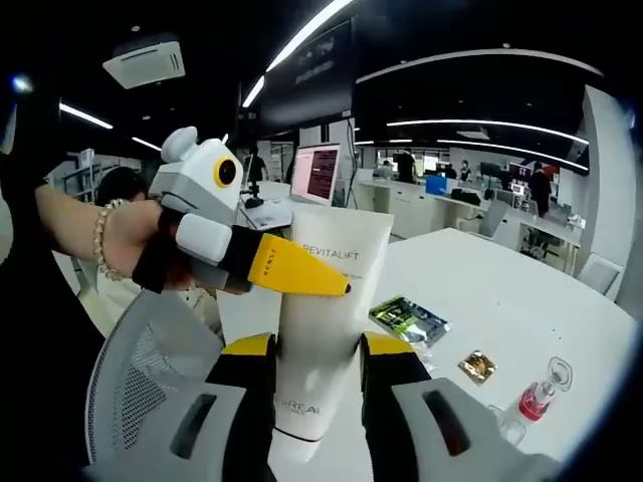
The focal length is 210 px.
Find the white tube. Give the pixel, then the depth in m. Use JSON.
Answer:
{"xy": [319, 331], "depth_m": 0.104}

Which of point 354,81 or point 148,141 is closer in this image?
point 354,81

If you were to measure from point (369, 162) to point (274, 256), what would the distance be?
608.0 cm

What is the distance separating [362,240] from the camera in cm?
10.6

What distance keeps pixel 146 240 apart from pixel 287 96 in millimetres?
775

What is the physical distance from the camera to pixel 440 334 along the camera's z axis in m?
0.34

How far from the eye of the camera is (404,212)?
279.5 centimetres

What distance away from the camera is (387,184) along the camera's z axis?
11.110 ft

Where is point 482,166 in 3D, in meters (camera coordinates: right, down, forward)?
(4.231, -1.951, 4.003)

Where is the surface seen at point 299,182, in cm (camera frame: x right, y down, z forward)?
(-8.0, -25.6, 88.8)

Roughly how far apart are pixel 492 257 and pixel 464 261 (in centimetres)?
18.7

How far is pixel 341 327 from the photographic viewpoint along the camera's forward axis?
0.11 meters

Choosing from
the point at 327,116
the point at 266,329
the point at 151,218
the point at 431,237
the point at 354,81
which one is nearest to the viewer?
the point at 151,218

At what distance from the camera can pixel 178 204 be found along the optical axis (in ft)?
0.42

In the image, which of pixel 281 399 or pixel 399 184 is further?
pixel 399 184

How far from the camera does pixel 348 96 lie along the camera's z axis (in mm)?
466

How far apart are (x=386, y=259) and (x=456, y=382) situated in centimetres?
48.2

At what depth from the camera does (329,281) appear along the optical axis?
0.10 meters
